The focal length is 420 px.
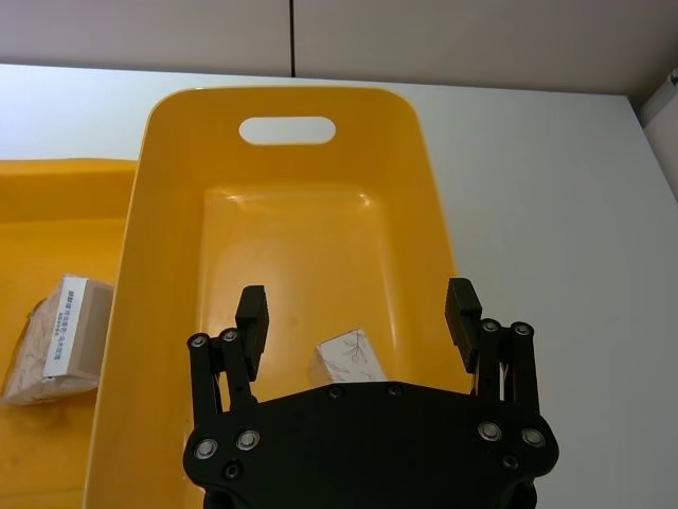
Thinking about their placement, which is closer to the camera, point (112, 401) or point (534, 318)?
point (112, 401)

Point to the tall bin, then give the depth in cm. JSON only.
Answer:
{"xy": [160, 212], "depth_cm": 30.9}

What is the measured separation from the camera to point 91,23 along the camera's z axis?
0.466 m

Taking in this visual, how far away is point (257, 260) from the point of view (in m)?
0.377

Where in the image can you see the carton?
[349, 357]

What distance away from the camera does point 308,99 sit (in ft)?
1.058

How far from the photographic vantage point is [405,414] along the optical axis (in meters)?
0.114

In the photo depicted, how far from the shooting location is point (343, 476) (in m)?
0.099

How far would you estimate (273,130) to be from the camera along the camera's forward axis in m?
0.472

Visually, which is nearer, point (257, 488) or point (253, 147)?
point (257, 488)

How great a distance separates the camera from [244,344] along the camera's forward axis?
15.4 centimetres

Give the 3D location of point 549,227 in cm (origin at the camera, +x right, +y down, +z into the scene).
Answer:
(21.6, -2.8, 43.0)

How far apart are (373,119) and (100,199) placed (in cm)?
24.2

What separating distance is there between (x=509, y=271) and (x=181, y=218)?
0.305 m

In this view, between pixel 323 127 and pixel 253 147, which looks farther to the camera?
pixel 323 127

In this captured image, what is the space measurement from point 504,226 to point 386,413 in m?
0.354

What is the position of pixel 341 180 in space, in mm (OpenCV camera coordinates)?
(1, -72, 409)

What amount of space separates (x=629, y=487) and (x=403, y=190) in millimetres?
297

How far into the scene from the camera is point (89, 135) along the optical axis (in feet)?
1.491
